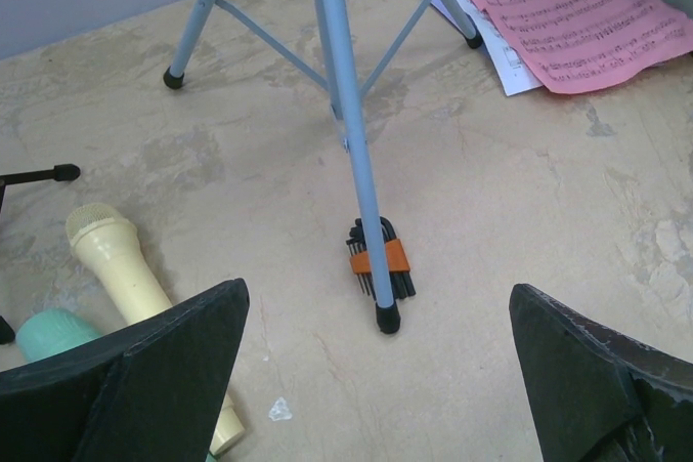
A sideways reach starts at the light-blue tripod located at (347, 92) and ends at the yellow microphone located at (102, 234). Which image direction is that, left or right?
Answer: left
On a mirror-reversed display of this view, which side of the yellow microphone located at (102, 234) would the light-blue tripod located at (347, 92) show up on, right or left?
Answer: left
